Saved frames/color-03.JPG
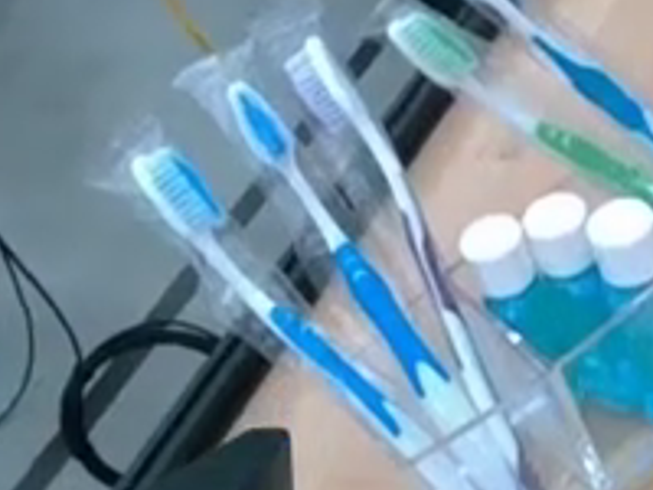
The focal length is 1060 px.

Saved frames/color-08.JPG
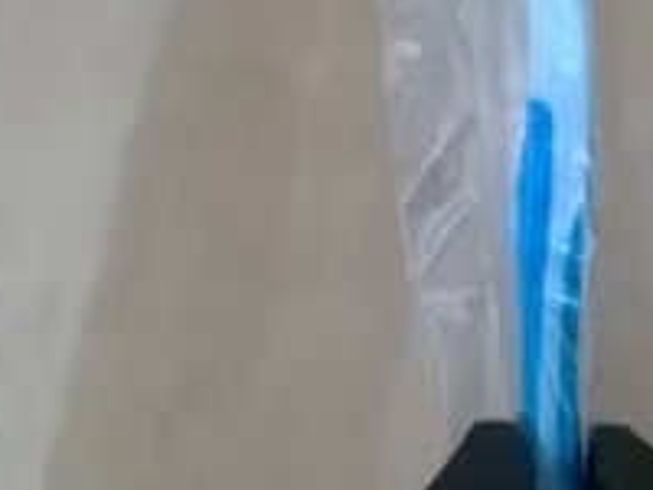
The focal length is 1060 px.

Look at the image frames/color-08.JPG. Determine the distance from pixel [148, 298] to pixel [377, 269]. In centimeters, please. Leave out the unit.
3.3
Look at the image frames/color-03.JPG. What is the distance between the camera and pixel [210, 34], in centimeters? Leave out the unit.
277.0
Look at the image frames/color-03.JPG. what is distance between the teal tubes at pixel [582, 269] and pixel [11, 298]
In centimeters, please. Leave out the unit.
204.0
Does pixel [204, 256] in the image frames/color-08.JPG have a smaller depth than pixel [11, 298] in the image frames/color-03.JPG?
yes
